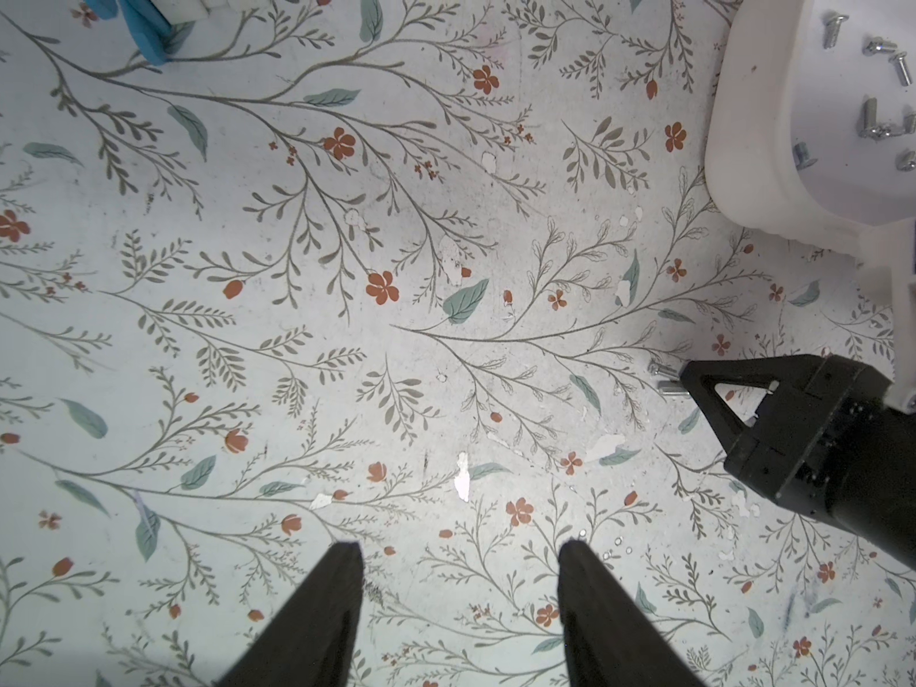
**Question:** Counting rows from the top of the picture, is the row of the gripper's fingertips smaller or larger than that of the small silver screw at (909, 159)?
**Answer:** Larger.

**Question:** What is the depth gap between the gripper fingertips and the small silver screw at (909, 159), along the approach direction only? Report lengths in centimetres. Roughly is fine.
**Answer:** About 23 centimetres.

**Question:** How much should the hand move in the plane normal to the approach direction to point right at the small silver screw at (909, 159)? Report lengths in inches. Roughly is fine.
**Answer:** 12 inches right, 3 inches up.

